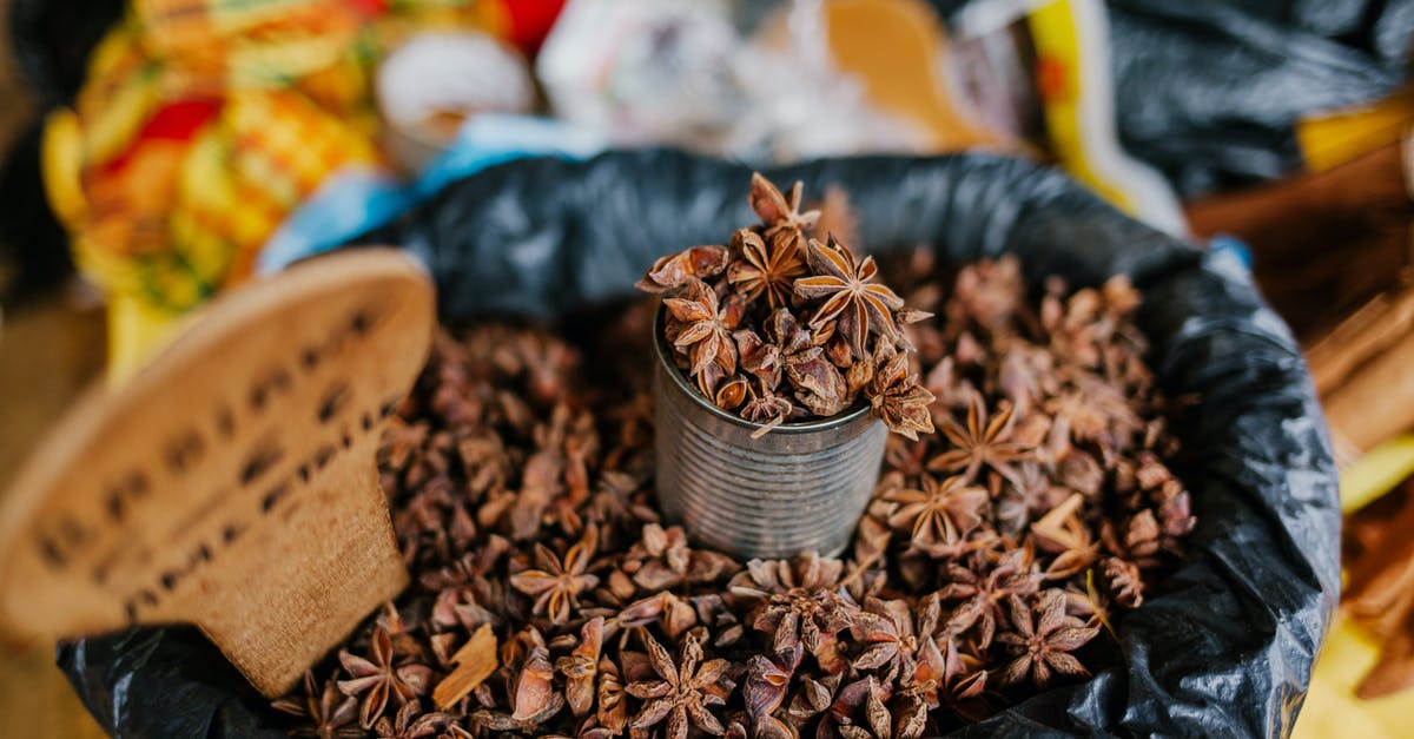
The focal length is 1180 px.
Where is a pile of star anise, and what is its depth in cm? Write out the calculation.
Position in the image: (757, 634)
Endpoints: (276, 705), (1174, 479)
Span in the image = √((1174 − 276)² + (705 − 479)²) = 926 px
True span ≈ 27.9 cm
Distance = focal length × true span / span in the image = 1180 × 27.9 / 926 = 35.6 cm
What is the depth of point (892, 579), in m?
0.367
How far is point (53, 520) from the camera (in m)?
0.238
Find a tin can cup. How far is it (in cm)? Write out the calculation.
Position in the image: (761, 472)
Endpoints: (656, 437), (865, 506)
Span in the image = √((865 − 656)² + (506 − 437)²) = 220 px
True span ≈ 6.1 cm
Distance = focal length × true span / span in the image = 1180 × 6.1 / 220 = 32.7 cm
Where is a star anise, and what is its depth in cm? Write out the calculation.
Position in the image: (848, 295)
Endpoints: (807, 245), (891, 338)
Span in the image = √((891 − 807)² + (338 − 245)²) = 125 px
True span ≈ 3.3 cm
Distance = focal length × true span / span in the image = 1180 × 3.3 / 125 = 31.2 cm
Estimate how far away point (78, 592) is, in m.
0.249
